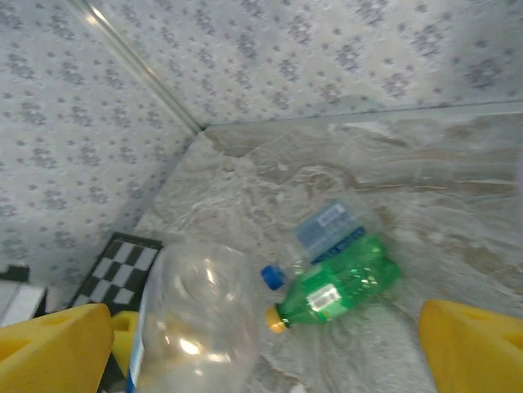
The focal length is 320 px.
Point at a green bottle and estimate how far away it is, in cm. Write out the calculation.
Position in the image: (335, 286)
Endpoints: (268, 326), (386, 256)
Apparent span = √((386 − 268)² + (326 − 256)²) = 137 px
Physical span ≈ 15.4 cm
Depth = focal length × physical span / apparent span = 320 × 15.4 / 137 = 36.0 cm
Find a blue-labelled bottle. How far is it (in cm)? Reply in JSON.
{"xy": [346, 219], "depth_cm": 37.8}
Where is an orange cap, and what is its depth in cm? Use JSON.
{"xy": [276, 325], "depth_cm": 36.6}
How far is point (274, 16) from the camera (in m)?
0.492
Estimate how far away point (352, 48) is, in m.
0.479
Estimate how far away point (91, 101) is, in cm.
68.9
